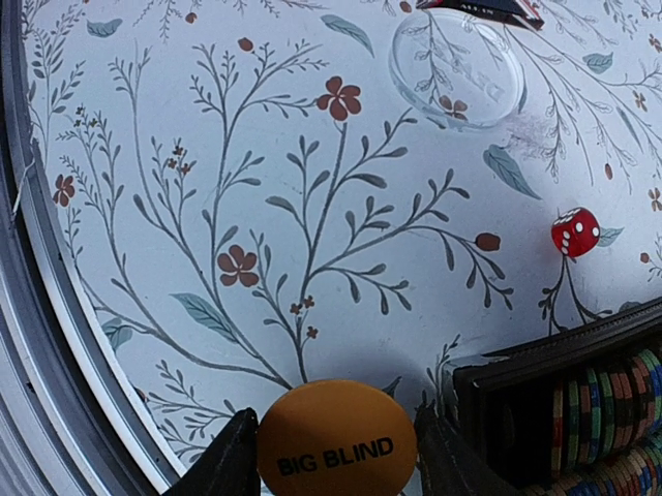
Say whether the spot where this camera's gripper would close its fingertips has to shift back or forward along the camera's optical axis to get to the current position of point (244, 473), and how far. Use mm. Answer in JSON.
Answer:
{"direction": "back", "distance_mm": 17}

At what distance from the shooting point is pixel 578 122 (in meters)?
0.138

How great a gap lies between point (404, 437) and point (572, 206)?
123 mm

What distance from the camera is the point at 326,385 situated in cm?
8.8

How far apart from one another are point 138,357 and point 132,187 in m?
0.068

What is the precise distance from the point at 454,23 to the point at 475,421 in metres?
0.165

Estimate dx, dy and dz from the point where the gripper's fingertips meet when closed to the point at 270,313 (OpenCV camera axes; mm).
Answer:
(-24, -28, 31)

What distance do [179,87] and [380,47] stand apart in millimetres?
89

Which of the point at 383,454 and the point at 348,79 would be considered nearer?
the point at 383,454

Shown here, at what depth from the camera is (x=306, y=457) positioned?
8.5 cm

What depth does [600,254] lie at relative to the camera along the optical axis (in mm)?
132

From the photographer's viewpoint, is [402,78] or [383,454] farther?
[402,78]

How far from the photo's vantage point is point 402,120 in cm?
13.4

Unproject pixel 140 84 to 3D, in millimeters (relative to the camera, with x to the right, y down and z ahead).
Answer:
(-87, -73, 132)

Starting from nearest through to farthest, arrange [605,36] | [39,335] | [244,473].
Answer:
[244,473], [39,335], [605,36]

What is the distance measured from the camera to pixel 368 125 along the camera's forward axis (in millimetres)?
133

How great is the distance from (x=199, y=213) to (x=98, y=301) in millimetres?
58

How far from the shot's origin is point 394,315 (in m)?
0.126

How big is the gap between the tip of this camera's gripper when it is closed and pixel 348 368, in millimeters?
31

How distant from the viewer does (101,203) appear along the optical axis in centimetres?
12.6

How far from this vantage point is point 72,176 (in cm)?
12.7

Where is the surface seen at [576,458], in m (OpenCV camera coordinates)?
(0.083, 0.072, 0.085)

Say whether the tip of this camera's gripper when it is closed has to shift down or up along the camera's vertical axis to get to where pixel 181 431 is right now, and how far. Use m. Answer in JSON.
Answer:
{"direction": "down", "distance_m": 0.022}

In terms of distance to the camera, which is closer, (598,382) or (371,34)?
(598,382)

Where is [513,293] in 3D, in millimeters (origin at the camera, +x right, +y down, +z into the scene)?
(73, 19, 128)

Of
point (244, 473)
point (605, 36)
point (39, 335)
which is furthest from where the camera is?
point (605, 36)

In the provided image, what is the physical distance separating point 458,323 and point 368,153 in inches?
2.90
